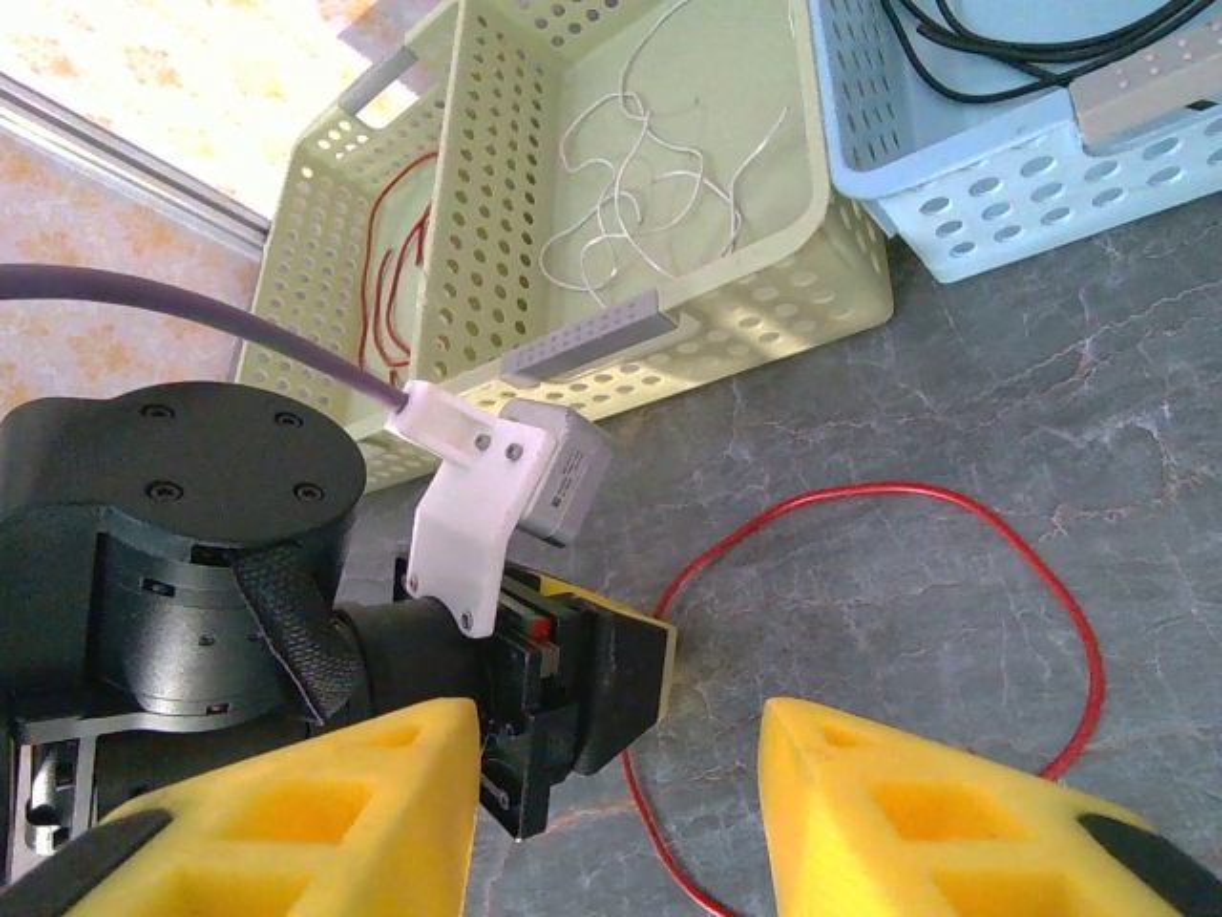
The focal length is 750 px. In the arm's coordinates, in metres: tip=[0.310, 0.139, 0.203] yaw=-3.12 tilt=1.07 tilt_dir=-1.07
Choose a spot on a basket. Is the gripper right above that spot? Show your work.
Basket: at (986, 186)
Where the gripper would land: (1023, 767)
Offset right in the image ≈ 0.040 m (measured parallel to the ground, though from here the point appears left of the landing spot)
Offset up in the image ≈ 0.155 m
Image right, in the arm's axes = (cos(yaw), sin(yaw)) = (cos(-3.12), sin(-3.12)) = (-1.000, -0.022)
Image up, in the arm's axes = (-sin(yaw), cos(yaw)) = (0.022, -1.000)
Move = offset right · image right + offset up · image up = 0.040 · (-1.000, -0.022) + 0.155 · (0.022, -1.000) = (-0.037, -0.156) m
Target = tip + move = (0.310, 0.139) + (-0.037, -0.156) = (0.273, -0.017) m
Length of the move = √((-0.037)² + (-0.156)²) = 0.160 m
Lined up (within 0.02 m)? 0.160 ≥ 0.02, so no
